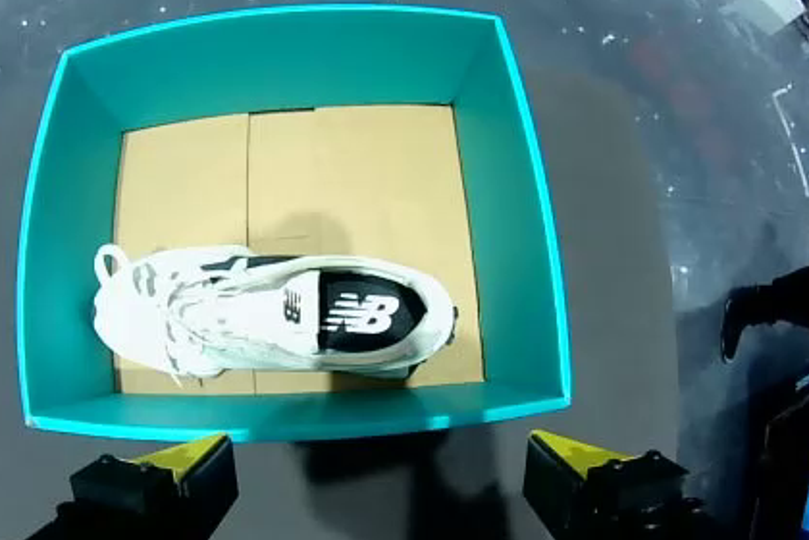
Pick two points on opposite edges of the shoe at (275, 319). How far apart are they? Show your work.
Physical size ≈ 7.4 cm
Endpoints: (275, 257), (275, 369)
Apparent size = 369 − 257 = 112 px
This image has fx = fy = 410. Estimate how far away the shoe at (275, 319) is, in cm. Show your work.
Depth = focal length × physical size / apparent size = 410 × 7.4 / 112 = 27.1 cm
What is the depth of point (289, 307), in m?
0.252
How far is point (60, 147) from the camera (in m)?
0.239
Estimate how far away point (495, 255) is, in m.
0.329
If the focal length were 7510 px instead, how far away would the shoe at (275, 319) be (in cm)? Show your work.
Depth = focal length × physical size / apparent size = 7510 × 7.4 / 112 = 496.2 cm
